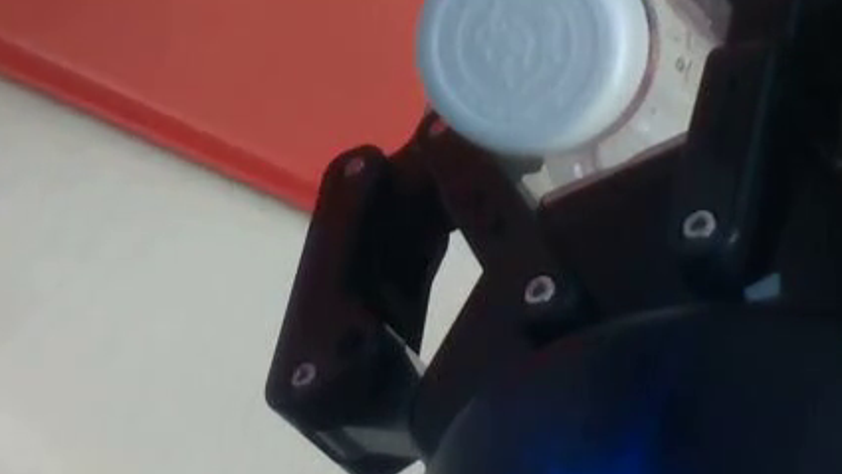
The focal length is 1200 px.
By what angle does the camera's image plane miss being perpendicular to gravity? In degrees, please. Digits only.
38
